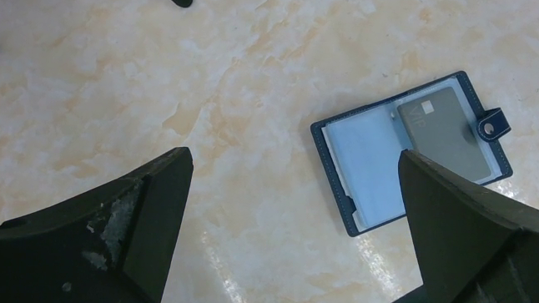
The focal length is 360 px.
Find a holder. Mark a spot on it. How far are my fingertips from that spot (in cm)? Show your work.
Where the fingertips would meet: at (292, 159), depth ≈ 14.9 cm
Holder: at (361, 164), depth ≈ 31.1 cm
Forward = object depth - fingertip depth = 31.1 - 14.9 = 16.2 cm
Right of the fingertips ≈ 6.0 cm
Down from the fingertips ≈ 2.5 cm
Total distance = √(forward² + right² + down²) = √(16.2² + 6.0² + 2.5²) = 17.5 cm
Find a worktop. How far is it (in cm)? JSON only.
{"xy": [266, 37], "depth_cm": 36.4}
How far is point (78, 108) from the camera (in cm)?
37.4
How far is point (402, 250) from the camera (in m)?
0.320
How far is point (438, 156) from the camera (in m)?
0.318
